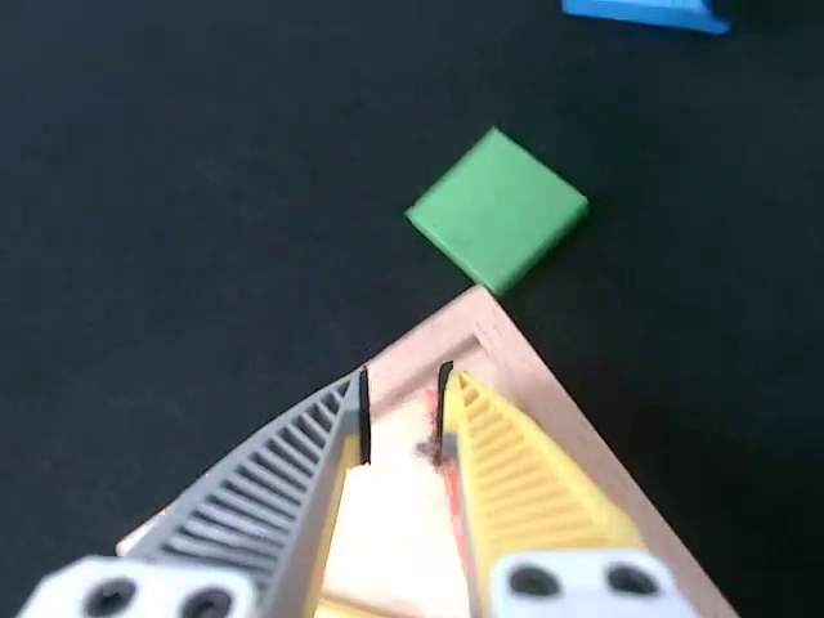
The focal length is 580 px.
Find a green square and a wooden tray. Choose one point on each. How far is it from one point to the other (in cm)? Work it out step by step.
Green square: at (498, 210), depth ≈ 15.7 cm
Wooden tray: at (522, 362), depth ≈ 14.8 cm
Offset across the image ≈ 4.0 cm
Depth offset = 15.7 - 14.8 = 0.9 cm
Total distance = sqrt(offset across the image^2 + depth offset^2) = sqrt(4.0^2 + 0.9^2) = 4.1 cm
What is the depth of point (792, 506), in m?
0.13
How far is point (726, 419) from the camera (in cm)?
13.6
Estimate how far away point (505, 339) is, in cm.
15.0
